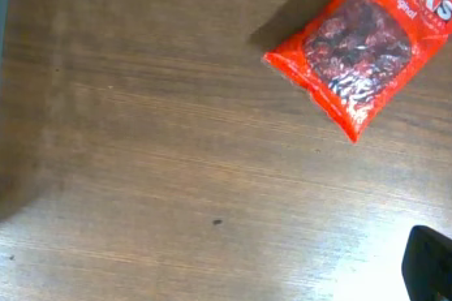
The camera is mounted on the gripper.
Give the horizontal offset in the image from the fingertips to the red bag at (374, 22). (Unit: inches) Reply in plain English.
Answer:
The side offset from the fingertips to the red bag at (374, 22) works out to 5.7 in right.
In the approach direction, what's the distance between the fingertips and the red bag at (374, 22)? (Unit: inches) Reply in plain English.
Answer:
Along the gripper's pointing direction, the red bag at (374, 22) lies ahead of the fingertips by 10.7 in.
